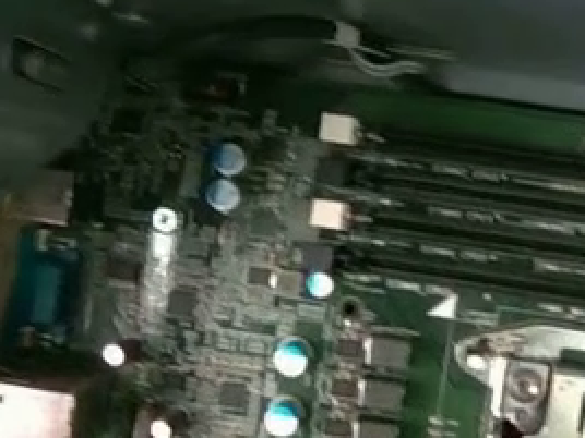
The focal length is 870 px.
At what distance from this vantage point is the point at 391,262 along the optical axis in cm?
21.6

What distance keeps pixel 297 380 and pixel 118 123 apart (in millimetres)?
80

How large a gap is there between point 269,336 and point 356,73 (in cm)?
7.0

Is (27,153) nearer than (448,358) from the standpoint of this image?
Yes

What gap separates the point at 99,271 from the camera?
0.225m

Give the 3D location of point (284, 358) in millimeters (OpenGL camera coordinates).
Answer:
(-2, -34, -213)

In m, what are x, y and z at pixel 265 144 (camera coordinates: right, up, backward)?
(-0.007, 0.019, -0.220)

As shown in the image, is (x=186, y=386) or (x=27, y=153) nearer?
(x=27, y=153)

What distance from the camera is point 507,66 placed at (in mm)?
188

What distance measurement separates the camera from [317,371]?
0.722 ft

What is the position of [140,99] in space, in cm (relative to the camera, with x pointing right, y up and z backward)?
(-3.9, 3.1, -22.3)

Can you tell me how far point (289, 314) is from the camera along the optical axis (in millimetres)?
221

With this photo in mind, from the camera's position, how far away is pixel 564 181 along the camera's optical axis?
0.212m

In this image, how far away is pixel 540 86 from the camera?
19.9 centimetres

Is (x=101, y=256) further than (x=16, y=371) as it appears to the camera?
Yes

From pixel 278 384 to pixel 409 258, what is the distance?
4.6 cm

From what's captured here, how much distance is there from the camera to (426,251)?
0.709 feet

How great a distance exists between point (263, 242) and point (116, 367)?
0.049 metres

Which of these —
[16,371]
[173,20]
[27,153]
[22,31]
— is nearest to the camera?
[22,31]

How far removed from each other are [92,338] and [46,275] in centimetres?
2.0

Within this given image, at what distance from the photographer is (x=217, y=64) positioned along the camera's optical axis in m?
0.220

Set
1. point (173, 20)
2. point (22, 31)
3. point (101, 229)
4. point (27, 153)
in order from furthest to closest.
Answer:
point (101, 229), point (173, 20), point (27, 153), point (22, 31)
